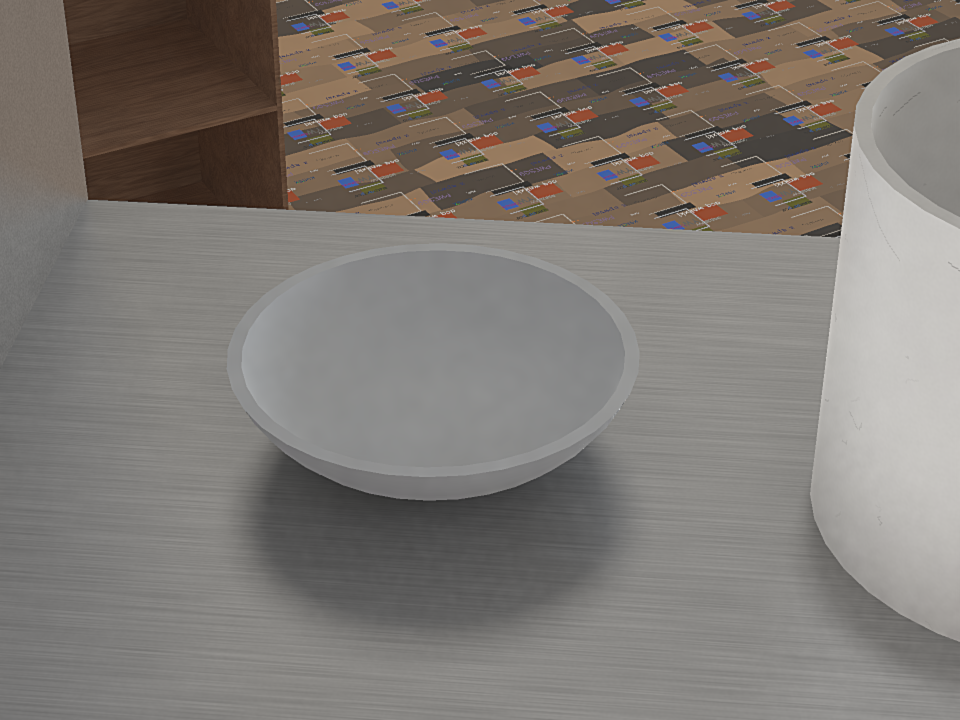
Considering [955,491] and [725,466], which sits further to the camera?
[725,466]

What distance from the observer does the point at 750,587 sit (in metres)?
0.385

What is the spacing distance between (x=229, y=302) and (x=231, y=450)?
57 millimetres

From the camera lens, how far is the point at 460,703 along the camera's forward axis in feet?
1.178

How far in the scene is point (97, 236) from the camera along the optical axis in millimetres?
492

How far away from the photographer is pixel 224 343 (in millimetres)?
453

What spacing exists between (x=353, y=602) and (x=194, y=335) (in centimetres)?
9.9

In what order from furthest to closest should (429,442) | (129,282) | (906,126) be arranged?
(129,282)
(429,442)
(906,126)

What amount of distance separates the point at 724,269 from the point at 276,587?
15.0cm

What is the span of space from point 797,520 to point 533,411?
61mm

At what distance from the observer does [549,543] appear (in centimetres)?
39.6

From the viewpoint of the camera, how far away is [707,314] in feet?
1.520

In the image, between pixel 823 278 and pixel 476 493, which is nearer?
pixel 476 493

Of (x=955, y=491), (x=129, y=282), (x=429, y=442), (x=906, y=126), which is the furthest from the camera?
(x=129, y=282)

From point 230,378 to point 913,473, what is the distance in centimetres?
13.6

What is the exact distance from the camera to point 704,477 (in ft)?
1.355

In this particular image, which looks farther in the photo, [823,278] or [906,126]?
[823,278]

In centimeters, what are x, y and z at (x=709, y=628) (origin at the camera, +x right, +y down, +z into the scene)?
(4.3, 5.0, 37.5)

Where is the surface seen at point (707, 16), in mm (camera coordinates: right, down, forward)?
(362, -546, 3199)

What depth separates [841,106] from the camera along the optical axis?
2945 millimetres

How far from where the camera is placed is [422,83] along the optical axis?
3.005m

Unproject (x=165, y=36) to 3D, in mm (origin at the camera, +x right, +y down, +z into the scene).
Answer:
(-341, -350, 2180)

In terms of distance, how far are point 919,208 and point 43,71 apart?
0.220 meters
